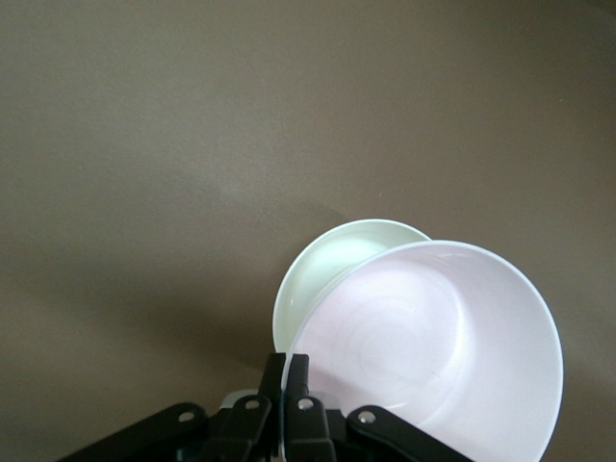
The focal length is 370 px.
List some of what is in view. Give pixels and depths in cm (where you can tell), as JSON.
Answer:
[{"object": "white bowl", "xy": [332, 266]}, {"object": "pink bowl", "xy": [434, 357], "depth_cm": 18.7}]

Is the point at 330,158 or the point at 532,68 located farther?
the point at 532,68

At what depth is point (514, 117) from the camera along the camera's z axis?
278mm

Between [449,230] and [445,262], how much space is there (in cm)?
11.0

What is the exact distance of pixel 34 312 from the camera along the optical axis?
222 millimetres

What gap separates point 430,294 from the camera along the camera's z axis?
0.599ft

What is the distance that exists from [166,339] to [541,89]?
324 millimetres

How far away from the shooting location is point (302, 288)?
237 mm

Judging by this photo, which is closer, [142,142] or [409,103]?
[142,142]

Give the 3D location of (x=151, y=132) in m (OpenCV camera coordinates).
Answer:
(-0.099, -0.064, 0.231)

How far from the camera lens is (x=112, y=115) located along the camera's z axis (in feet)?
0.742

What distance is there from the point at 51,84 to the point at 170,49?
72mm

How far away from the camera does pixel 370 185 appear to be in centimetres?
25.9

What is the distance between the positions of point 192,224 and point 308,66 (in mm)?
129

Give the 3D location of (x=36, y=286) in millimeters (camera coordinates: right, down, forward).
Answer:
(-165, 31, 221)

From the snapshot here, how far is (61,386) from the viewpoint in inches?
8.89

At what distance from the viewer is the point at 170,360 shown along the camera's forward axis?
23.8 centimetres
